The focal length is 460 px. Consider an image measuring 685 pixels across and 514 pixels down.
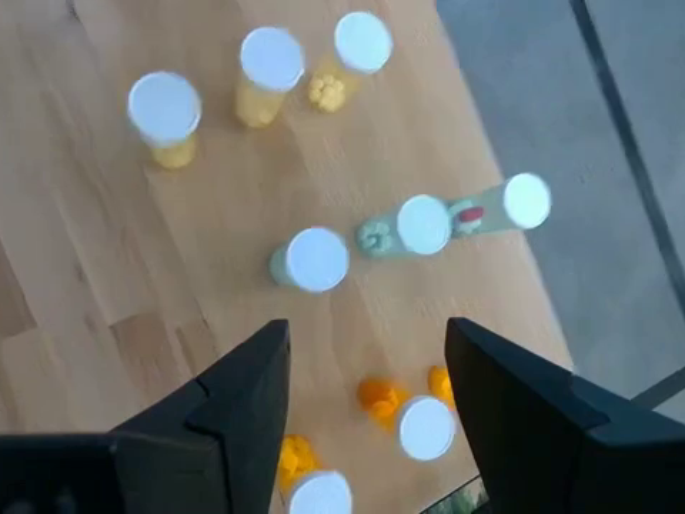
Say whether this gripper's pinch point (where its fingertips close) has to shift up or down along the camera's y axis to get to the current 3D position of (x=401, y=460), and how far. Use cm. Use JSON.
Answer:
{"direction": "down", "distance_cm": 9.8}

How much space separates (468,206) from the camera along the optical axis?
9.21 inches

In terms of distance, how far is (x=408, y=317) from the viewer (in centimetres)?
27.0

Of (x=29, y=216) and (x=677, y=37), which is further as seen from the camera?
(x=677, y=37)

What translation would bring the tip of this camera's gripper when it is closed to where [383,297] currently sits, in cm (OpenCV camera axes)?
(1.5, 0.5, 15.7)

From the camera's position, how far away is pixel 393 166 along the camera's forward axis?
0.27m

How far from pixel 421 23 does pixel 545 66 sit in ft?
4.52

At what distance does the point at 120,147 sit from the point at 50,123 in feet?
0.17

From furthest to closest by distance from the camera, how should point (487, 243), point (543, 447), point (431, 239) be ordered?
point (487, 243)
point (431, 239)
point (543, 447)

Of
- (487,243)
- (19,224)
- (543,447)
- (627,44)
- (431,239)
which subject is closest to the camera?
(543,447)

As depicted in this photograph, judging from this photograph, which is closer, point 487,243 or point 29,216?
point 487,243

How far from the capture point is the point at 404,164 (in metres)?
0.28

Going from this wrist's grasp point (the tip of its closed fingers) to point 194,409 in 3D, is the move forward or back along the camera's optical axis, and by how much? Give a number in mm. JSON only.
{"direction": "back", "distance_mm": 45}

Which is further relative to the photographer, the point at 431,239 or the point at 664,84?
the point at 664,84

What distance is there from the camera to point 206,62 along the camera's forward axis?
241 millimetres

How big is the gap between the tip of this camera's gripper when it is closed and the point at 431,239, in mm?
105

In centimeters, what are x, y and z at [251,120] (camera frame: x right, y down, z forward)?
(-4.7, -7.0, 23.6)

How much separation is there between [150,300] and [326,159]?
0.647 feet

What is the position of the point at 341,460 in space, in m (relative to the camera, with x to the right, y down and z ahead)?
(-0.001, 0.112, 0.253)

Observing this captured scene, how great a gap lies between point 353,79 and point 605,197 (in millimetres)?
1525

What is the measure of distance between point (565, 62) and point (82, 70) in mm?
1517

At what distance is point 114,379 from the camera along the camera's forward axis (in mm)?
351

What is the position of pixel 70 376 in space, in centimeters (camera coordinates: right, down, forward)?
(-20.5, 9.0, 34.2)

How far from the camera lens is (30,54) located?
344mm

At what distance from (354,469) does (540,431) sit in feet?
0.69

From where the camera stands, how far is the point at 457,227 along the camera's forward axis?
0.25m

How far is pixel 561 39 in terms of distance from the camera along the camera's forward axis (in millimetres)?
1474
